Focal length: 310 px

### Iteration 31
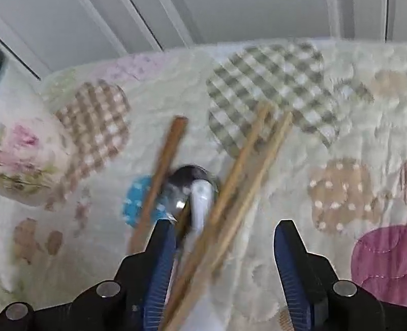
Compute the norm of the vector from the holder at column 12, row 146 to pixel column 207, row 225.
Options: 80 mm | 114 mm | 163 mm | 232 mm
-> 163 mm
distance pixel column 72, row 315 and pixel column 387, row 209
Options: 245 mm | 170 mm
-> 170 mm

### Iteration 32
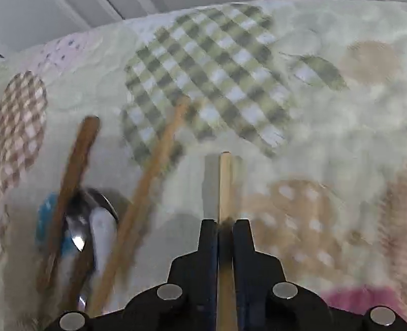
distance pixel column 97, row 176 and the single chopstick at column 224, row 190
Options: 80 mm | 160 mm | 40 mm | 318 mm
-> 80 mm
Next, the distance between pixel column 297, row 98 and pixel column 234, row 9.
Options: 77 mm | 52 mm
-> 77 mm
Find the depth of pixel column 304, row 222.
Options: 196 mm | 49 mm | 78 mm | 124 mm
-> 124 mm
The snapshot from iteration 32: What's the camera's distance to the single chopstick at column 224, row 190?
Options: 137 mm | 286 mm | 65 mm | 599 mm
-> 137 mm
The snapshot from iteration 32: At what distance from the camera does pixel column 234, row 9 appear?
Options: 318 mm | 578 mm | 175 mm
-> 175 mm
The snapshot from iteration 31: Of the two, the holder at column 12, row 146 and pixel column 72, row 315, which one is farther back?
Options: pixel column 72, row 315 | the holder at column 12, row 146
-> the holder at column 12, row 146
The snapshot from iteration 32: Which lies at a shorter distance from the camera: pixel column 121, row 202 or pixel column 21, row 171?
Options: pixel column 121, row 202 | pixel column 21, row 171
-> pixel column 121, row 202
